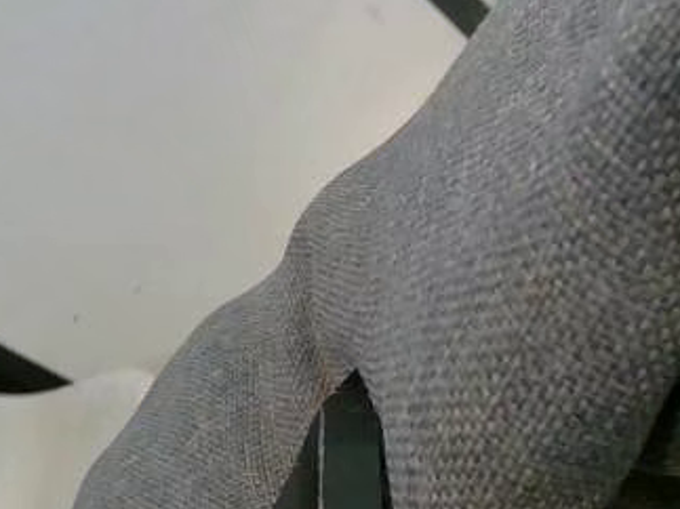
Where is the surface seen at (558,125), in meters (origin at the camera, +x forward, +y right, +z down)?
(0.067, 0.017, -0.010)

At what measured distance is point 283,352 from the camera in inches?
5.21

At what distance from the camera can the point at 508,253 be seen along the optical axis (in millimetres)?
67

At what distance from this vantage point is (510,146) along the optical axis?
7.2cm

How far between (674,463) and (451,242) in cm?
2.5

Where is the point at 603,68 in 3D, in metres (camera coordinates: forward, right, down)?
(0.065, 0.020, -0.014)

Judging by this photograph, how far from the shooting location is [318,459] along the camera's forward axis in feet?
0.258

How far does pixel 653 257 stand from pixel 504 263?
0.036ft

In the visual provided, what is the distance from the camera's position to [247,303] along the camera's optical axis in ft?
0.498

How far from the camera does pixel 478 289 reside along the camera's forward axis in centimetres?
6.8

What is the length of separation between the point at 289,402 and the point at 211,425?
0.014 metres

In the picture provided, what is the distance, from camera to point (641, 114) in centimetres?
6.2

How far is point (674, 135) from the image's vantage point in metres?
0.062

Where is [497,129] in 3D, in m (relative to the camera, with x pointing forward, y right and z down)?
(0.075, 0.014, -0.011)

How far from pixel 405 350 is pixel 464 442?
0.011 meters

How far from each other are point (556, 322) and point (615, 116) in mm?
16

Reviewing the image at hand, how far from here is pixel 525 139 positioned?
7.0 cm
